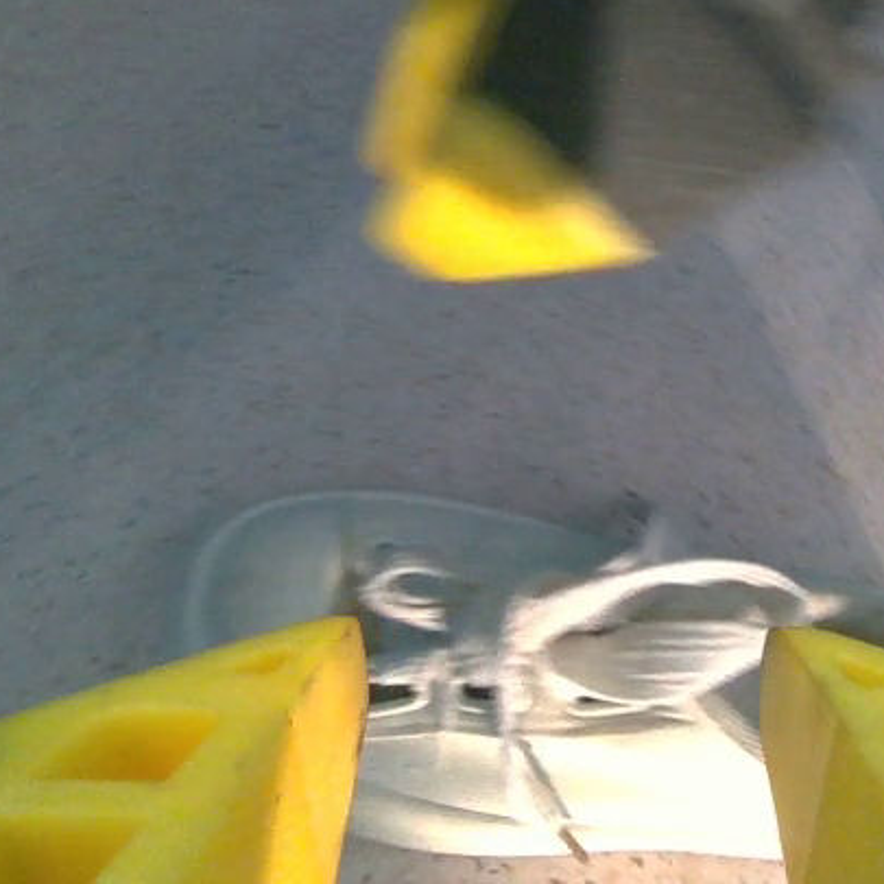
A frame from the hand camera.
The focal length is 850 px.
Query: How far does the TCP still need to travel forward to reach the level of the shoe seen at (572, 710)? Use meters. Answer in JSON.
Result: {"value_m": 0.074}
